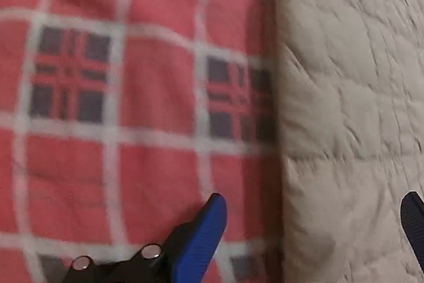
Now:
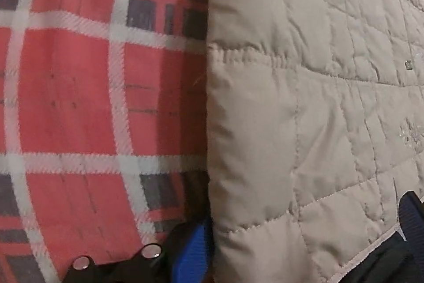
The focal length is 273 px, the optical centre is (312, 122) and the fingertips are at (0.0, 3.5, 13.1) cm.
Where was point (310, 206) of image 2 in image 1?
[360, 271]
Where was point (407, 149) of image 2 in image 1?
out of view
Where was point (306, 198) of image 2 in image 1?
[357, 265]
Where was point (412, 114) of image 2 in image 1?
out of view
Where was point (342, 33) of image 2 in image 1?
[388, 115]
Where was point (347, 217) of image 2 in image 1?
[390, 276]
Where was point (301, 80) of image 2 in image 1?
[356, 173]
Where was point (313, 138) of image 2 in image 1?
[365, 218]
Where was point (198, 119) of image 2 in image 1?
[273, 208]
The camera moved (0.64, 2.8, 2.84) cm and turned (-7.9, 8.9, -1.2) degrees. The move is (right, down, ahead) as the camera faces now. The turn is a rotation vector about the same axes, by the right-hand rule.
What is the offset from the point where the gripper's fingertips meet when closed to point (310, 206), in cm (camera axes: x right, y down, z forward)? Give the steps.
In image 1: (360, 271)
Lens distortion: too large to triangulate
Depth ≈ 13.0 cm
Right of the camera = (x − centre x) × depth ÷ focal length = (310 − 312) × 13.0 ÷ 273 = -0.1 cm
Down from the camera = (y − centre y) × depth ÷ focal length = (206 − 122) × 13.0 ÷ 273 = 4.0 cm
From the fingertips = (right, down, depth) − fingertips = (-0.1, 4.0, 13.0) − (0.0, 3.5, 13.1) = (-0.1, 0.5, -0.1) cm
Between the fingers? yes
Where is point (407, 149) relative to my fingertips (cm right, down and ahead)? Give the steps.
In image 1: out of view, so can't triangulate
Depth ≈ 23.5 cm
Right of the camera ≈ 8.5 cm
Down from the camera ≈ 2.4 cm
From the fingertips = (right, down, depth) − fingertips = (8.5, 2.4, 23.5) − (0.0, 3.5, 13.1) = (8.5, -1.1, 10.4) cm
Between the fingers? no
